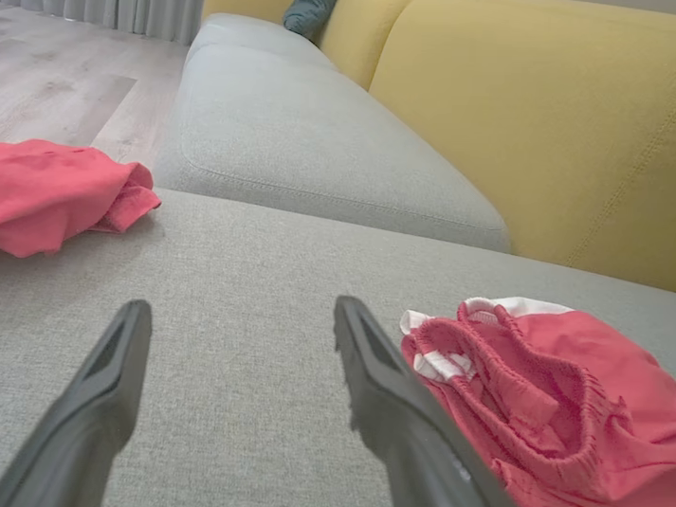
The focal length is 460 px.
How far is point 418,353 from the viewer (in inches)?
11.61

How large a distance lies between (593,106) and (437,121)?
44.6 centimetres

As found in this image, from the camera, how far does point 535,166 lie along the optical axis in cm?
84.6

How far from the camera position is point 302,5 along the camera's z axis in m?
2.340

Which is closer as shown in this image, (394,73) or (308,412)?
(308,412)

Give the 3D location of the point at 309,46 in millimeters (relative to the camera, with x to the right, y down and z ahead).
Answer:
(-125, -890, 2038)

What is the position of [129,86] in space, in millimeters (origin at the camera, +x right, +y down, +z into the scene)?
(-965, -789, 2046)

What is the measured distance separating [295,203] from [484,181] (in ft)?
1.481

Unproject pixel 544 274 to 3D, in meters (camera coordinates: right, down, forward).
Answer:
(0.213, 0.023, 0.536)

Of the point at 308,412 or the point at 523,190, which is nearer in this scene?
the point at 308,412

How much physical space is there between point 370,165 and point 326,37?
5.851 feet

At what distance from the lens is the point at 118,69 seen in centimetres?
226.0

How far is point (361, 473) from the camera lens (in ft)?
0.752

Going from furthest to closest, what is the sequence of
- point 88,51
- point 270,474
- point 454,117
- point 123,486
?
point 88,51 → point 454,117 → point 270,474 → point 123,486

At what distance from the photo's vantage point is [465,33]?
1164 millimetres

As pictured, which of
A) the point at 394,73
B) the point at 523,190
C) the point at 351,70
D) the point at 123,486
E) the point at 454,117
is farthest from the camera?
the point at 351,70

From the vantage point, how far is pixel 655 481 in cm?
23.2

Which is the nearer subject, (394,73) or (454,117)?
(454,117)

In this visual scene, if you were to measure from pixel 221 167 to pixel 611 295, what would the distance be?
47.7 centimetres

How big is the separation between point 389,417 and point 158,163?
679mm

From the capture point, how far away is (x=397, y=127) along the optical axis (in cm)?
107.3

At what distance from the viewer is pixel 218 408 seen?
0.229 m

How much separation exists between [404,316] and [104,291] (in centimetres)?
20.3
